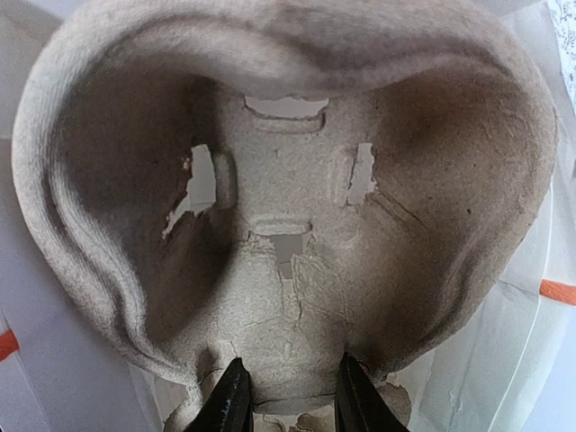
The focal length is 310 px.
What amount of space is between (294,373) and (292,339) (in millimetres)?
10

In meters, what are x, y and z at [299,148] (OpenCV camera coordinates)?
(0.003, -0.019, 0.088)

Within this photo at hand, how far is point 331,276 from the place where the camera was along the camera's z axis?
0.097 metres

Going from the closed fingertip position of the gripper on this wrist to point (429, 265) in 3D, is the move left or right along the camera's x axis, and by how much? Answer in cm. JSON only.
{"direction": "right", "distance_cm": 3.7}

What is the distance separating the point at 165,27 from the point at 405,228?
76mm

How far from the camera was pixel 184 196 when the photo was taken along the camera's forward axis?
0.085 meters

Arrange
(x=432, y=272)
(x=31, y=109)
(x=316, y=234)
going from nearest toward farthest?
(x=31, y=109) → (x=432, y=272) → (x=316, y=234)

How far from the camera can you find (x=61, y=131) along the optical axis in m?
0.041

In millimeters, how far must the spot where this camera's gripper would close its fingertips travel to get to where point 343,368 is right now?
19

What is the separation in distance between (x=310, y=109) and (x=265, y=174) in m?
0.023

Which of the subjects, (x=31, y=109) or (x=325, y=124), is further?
(x=325, y=124)

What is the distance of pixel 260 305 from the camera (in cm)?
9.1

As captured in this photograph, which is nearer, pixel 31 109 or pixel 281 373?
pixel 31 109

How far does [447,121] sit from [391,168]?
0.96 inches

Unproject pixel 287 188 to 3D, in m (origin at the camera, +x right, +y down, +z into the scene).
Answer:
(-0.001, -0.008, 0.094)

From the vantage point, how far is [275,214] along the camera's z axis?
0.097 meters

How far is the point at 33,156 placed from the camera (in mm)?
38

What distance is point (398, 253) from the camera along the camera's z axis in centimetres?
8.6

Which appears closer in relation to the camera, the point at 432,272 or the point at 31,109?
the point at 31,109

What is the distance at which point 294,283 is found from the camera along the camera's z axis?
95 mm

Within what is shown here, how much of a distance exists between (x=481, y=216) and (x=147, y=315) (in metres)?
0.084

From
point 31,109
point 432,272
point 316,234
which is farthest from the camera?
point 316,234

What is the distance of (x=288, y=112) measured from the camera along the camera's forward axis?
0.081 meters

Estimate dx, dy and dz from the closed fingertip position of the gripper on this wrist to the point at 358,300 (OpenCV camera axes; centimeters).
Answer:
(2.1, -2.5, 0.1)

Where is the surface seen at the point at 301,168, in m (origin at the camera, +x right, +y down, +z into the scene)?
(0.004, -0.014, 0.091)
